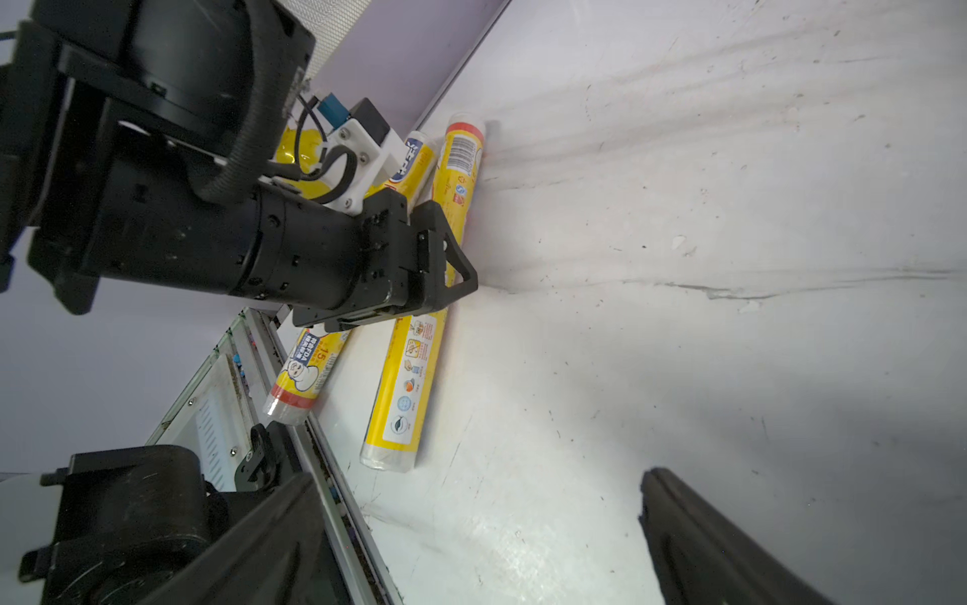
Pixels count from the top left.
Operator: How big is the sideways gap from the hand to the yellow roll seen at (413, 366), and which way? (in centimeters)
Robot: left by 5.0 cm
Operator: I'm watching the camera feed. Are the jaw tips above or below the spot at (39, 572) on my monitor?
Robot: above
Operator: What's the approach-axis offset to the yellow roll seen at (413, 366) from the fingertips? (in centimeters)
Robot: 14.4 cm
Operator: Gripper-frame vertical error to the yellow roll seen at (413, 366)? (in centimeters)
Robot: down by 7.1 cm
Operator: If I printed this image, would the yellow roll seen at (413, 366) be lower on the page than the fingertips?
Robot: no
